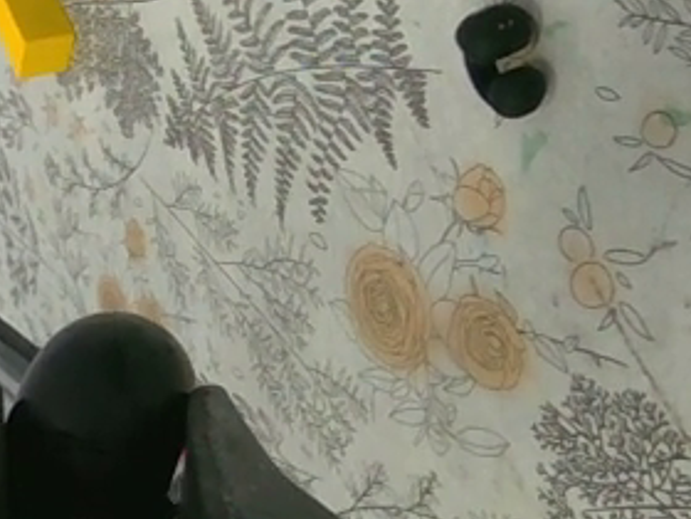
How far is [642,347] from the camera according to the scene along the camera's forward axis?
0.852ft

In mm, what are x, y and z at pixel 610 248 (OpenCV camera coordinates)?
(57, -2, 260)

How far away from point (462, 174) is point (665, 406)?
0.250 ft

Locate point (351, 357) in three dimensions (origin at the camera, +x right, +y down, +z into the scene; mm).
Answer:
(0, 32, 356)

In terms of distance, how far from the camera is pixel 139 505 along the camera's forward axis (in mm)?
140

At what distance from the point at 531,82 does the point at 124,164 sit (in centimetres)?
24.4

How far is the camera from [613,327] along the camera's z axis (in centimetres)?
26.5

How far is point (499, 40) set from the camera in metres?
0.257

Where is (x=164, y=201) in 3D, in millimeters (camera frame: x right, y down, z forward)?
(-76, -24, 439)

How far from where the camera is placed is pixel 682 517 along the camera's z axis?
263mm

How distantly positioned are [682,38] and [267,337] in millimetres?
202

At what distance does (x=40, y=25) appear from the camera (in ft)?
1.527

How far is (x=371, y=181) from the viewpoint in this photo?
1.063 feet

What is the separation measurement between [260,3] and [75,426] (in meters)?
0.236

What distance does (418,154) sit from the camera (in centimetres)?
30.5

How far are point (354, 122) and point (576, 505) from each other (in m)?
0.122

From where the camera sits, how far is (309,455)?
1.286 feet
